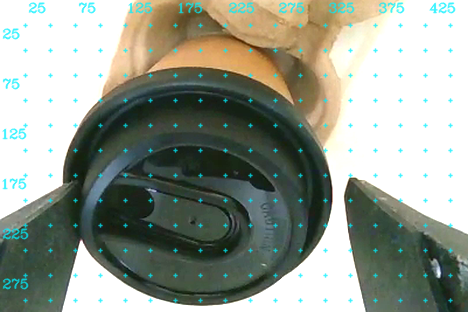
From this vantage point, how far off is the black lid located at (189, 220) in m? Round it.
0.14
